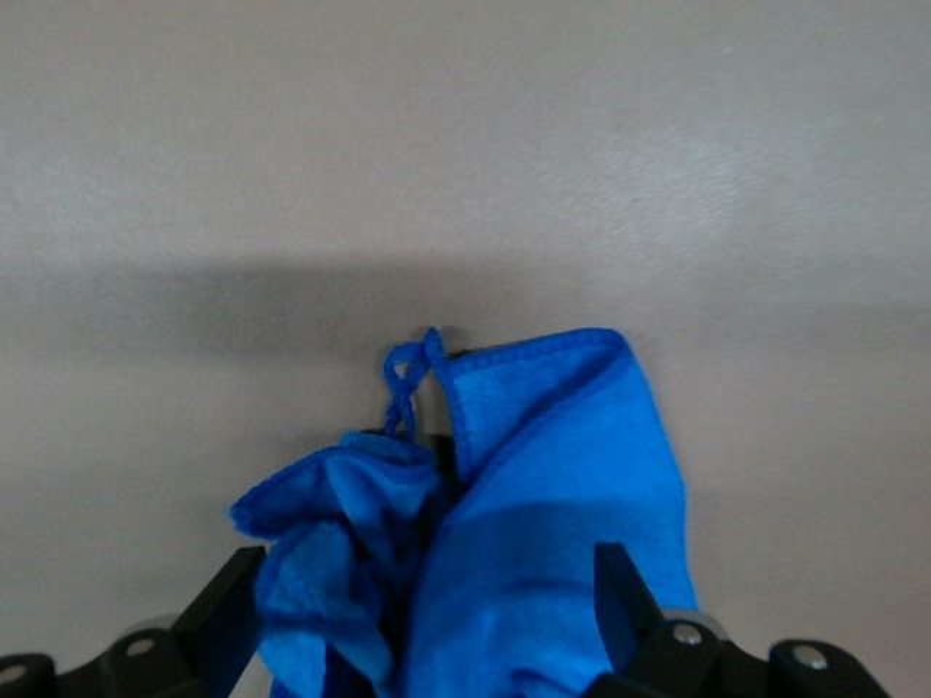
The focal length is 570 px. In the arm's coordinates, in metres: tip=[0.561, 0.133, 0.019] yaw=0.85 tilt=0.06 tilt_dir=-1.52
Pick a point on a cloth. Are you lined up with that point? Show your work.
Cloth: at (415, 582)
Where the gripper would land: (431, 556)
Gap right in the image ≈ -0.004 m
Gap up in the image ≈ -0.006 m
Image right, in the arm's axes = (cos(yaw), sin(yaw)) = (cos(0.85), sin(0.85)) = (0.660, 0.751)
Image up, in the arm's axes = (-sin(yaw), cos(yaw)) = (-0.751, 0.660)
Move = gap right × image right + gap up × image up = -0.004 × (0.660, 0.751) + (-0.006) × (-0.751, 0.660) = (0.002, -0.007) m
Goal = tip + move = (0.561, 0.133) + (0.002, -0.007) = (0.563, 0.126) m
Length of the move = √(0.002² + (-0.007)²) = 0.007 m
Lined up (within 0.02 m)? 0.007 < 0.02, so yes
